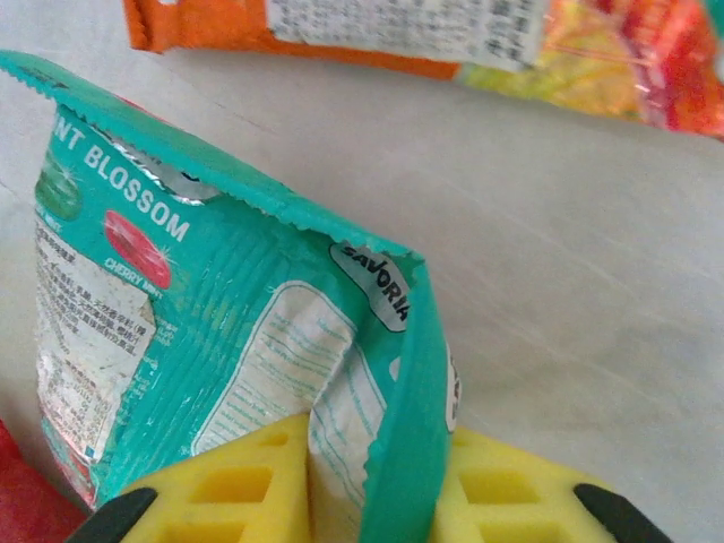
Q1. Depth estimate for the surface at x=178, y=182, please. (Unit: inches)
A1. 3.0 in, roughly.

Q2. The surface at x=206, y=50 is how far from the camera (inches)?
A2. Around 5.1 in.

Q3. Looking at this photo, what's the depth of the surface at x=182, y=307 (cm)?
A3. Estimated at 8.4 cm.

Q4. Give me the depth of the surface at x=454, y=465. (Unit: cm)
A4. Looks like 6.9 cm.

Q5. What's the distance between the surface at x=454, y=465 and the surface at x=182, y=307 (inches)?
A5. It comes to 2.2 in.

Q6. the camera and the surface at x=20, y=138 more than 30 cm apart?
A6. no

